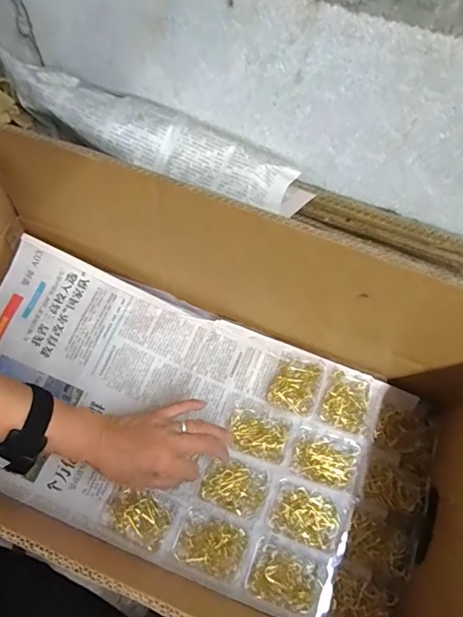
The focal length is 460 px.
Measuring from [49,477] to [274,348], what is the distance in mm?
313

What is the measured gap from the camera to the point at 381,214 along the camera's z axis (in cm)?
54.7

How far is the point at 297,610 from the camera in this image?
0.463 metres

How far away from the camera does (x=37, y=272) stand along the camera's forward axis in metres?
0.581

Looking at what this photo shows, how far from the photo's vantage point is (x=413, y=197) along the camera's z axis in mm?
526

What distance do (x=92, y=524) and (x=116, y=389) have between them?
0.157 meters

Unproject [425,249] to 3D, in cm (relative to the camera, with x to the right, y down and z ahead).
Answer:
(20.7, -6.0, 53.6)

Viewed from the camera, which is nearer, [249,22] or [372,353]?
[249,22]

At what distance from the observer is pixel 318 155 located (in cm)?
52.4

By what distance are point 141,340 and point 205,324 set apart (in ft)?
0.285

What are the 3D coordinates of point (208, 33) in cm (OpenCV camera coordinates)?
(-2.5, -25.1, 44.9)

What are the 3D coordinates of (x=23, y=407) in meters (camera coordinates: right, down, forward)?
(-0.185, 0.088, 0.385)

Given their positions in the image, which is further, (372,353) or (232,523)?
(372,353)

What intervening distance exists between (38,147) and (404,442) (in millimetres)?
516

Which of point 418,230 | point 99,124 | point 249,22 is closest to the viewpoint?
point 249,22

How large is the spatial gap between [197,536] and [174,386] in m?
0.177

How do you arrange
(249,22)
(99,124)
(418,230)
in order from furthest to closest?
(418,230), (99,124), (249,22)

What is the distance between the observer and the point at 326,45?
0.424m

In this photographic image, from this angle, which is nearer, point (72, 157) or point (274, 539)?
point (72, 157)

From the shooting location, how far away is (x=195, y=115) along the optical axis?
535 millimetres

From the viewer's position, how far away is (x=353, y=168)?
0.522 m

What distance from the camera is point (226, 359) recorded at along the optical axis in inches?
23.25

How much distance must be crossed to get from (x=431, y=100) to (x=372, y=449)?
36.6cm
